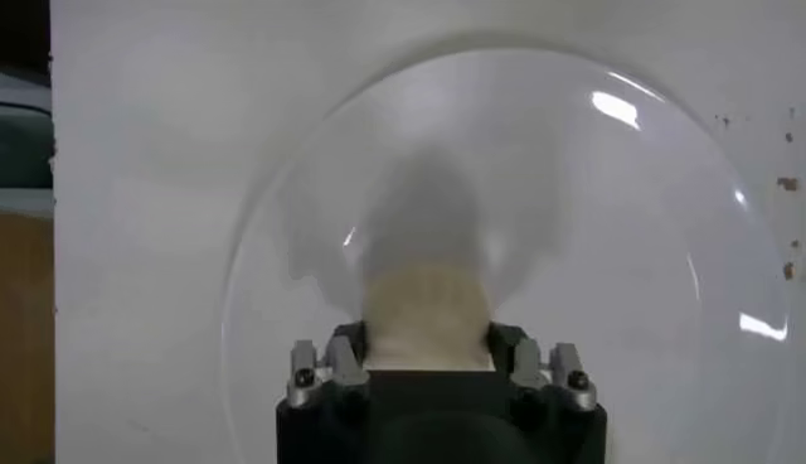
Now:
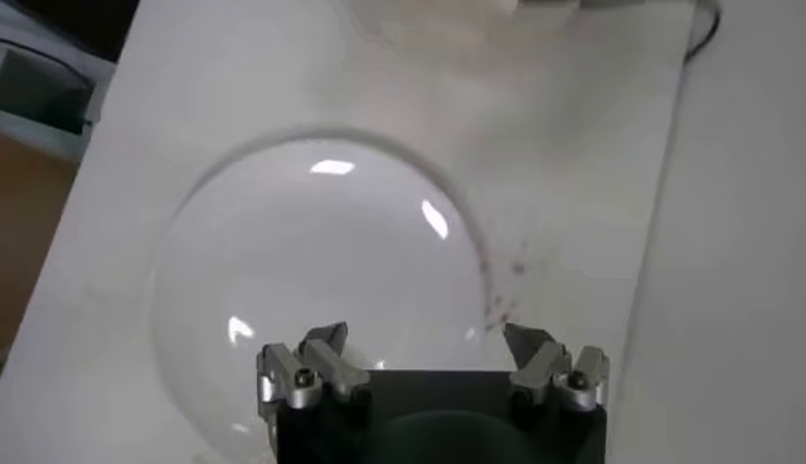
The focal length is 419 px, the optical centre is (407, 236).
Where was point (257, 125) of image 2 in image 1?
[308, 74]
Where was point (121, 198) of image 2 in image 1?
[137, 261]
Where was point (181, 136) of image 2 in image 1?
[196, 131]
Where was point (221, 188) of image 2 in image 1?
[289, 196]
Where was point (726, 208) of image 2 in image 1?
out of view
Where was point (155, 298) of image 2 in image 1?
[244, 407]
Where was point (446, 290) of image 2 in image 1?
[696, 254]
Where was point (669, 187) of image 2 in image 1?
out of view
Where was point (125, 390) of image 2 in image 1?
out of view
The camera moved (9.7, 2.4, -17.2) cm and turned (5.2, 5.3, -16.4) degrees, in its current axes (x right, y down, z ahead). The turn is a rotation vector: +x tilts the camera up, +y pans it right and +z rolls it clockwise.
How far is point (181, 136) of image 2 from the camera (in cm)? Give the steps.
In image 1: (196, 131)
Lens distortion: small
With the camera's turn undone = (196, 131) rotated by (-5.2, -5.3, 16.4) degrees = (186, 104)
Disparity in y = 104 - 136 = -32 px
Pixels from centre = 104 - 236 = -132 px
Depth = (focal length × move down - pixels from centre × move ahead) / disparity = (419 × 2.4 - (-132) × (-17.2)) / (-32) = (1005.6 - 2270.4) / (-32) = -1264.8 / (-32) = 39.5 cm
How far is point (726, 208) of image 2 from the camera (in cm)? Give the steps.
In image 1: out of view, so can't triangulate
Estimated depth ≈ 42.3 cm
